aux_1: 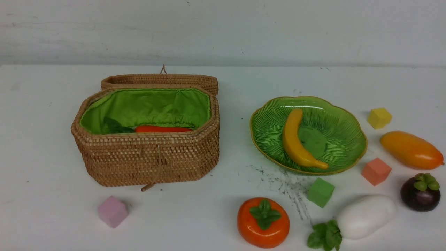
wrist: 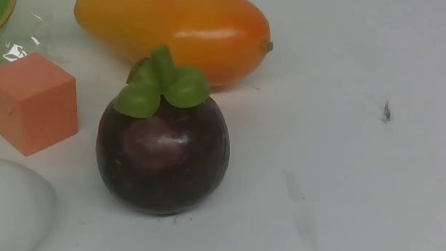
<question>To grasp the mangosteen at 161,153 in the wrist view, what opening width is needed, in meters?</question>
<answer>approximately 0.063 metres</answer>
